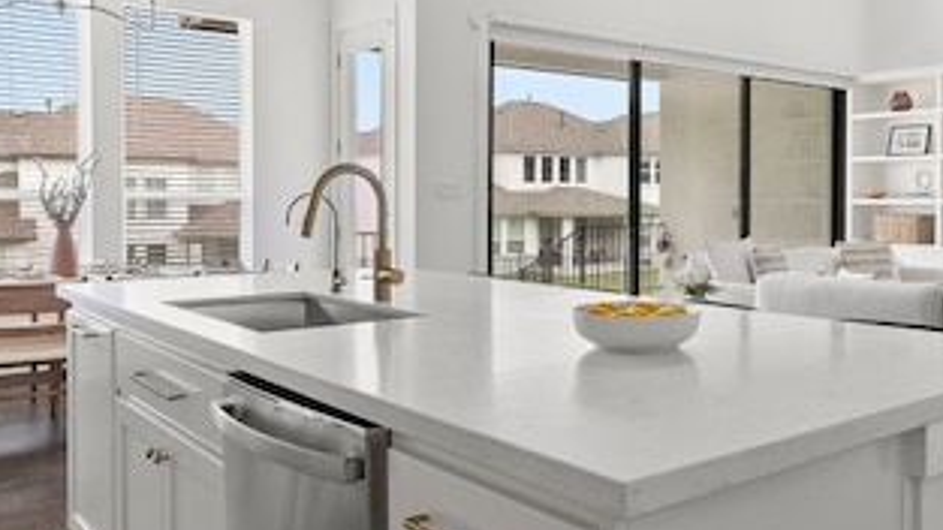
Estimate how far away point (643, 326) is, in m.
1.73
